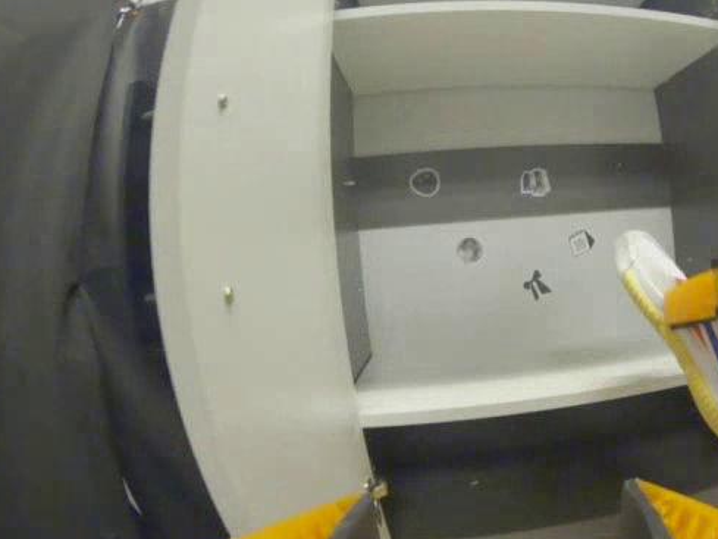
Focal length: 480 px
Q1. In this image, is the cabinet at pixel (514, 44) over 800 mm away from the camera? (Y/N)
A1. N

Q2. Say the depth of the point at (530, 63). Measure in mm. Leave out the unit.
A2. 545

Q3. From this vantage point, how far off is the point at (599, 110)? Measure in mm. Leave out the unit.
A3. 604

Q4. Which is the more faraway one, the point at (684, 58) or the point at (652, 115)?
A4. point at (652, 115)

